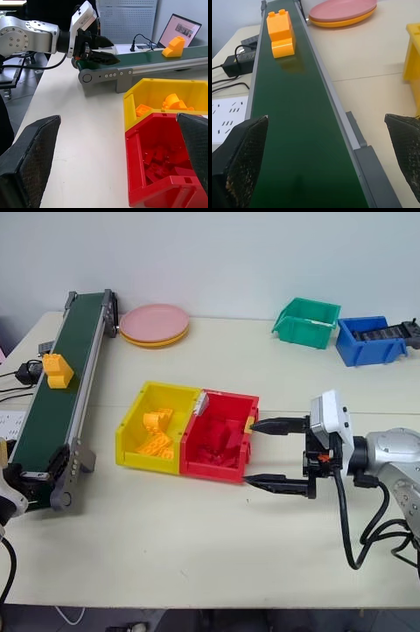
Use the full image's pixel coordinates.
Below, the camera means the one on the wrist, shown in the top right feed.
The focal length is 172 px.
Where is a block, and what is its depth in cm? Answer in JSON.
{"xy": [281, 34], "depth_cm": 25.3}
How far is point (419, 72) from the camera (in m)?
0.209
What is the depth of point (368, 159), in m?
0.118
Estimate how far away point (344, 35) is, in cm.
42.5
